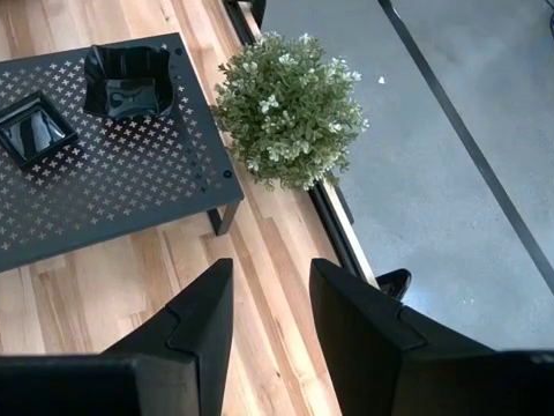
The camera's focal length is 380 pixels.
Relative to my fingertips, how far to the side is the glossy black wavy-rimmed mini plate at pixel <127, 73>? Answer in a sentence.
Centering the tool tip on the glossy black wavy-rimmed mini plate at pixel <127, 73> calls for a sideways translation of 14 cm to the left.
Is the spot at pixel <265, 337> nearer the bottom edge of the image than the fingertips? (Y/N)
Y.
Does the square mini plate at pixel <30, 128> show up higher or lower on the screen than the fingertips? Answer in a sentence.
The square mini plate at pixel <30, 128> is higher in the camera image.
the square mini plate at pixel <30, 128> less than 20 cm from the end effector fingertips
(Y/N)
N
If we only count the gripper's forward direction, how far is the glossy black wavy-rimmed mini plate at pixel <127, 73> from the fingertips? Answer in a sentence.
The forward offset of the glossy black wavy-rimmed mini plate at pixel <127, 73> from the gripper's fingertips along the gripper's pointing direction is 34 cm.
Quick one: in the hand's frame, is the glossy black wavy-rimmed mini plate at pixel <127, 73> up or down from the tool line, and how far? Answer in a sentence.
Viewed through the wrist-mounted camera, the glossy black wavy-rimmed mini plate at pixel <127, 73> is displaced vertically from the gripper's boresight by 5 cm up.
